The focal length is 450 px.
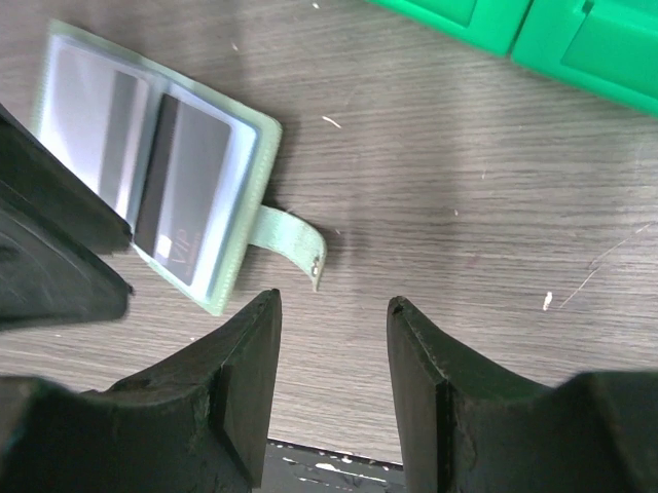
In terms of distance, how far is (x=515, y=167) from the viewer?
0.597 ft

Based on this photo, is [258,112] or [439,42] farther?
[258,112]

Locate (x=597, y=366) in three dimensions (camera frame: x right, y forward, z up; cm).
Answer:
(11.6, 18.6, -5.1)

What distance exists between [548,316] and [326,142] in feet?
0.415

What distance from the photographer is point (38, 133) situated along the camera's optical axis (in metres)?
0.263

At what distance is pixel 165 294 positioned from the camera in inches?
10.48

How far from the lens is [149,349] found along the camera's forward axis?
28.0 centimetres

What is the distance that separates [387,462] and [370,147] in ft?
0.539

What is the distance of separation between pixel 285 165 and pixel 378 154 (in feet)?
0.157

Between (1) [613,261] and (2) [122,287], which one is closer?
(2) [122,287]

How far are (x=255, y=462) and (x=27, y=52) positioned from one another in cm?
28.2

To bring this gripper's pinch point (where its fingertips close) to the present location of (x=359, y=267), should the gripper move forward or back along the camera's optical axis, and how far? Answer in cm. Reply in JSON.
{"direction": "forward", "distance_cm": 6.8}

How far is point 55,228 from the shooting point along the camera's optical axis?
130 mm

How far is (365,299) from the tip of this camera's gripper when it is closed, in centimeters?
7.2

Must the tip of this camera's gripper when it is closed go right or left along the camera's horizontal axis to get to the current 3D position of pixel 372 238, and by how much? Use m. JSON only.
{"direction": "right", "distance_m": 0.020}

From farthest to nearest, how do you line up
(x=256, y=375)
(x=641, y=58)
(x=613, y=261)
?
(x=613, y=261) > (x=641, y=58) > (x=256, y=375)

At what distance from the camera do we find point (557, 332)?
0.619ft

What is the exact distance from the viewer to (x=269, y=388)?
125 mm

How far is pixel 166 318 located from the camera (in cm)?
27.0

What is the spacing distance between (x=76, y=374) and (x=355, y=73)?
0.274 meters

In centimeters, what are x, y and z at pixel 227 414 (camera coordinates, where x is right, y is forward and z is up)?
(-1.8, 7.8, -2.9)

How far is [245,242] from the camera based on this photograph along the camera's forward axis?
22.1 cm

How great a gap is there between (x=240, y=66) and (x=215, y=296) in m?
0.115

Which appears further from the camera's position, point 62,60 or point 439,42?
point 62,60

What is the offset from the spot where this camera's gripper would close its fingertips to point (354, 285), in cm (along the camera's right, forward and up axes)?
(1.1, 7.0, 0.1)

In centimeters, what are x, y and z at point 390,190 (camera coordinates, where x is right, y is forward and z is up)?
(2.8, 20.3, 2.6)

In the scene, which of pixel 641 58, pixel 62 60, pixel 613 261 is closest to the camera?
pixel 641 58
